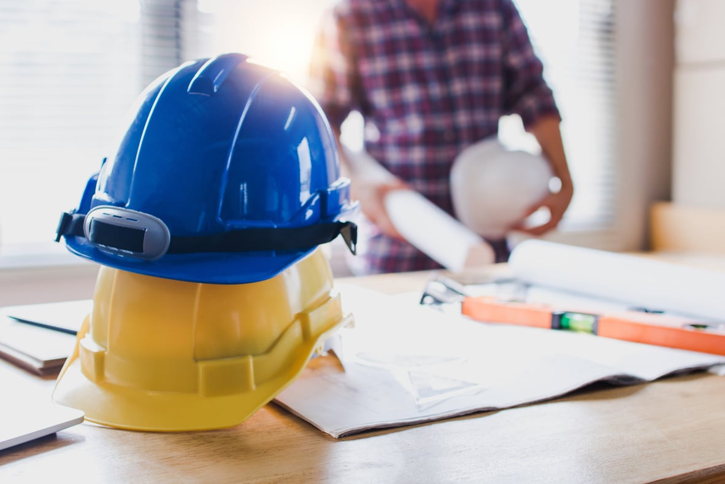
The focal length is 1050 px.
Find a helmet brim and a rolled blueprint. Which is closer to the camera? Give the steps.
Helmet brim: at (195, 264), depth ≈ 93.8 cm
Rolled blueprint: at (425, 220), depth ≈ 172.1 cm
Comparison: 93.8 < 172.1
Closer: helmet brim
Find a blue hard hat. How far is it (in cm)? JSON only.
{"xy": [215, 180], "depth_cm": 94.2}
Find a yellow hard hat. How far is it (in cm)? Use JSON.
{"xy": [196, 346], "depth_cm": 94.9}
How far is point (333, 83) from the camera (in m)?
2.208
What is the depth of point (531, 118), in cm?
226.3
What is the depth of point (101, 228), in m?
0.951
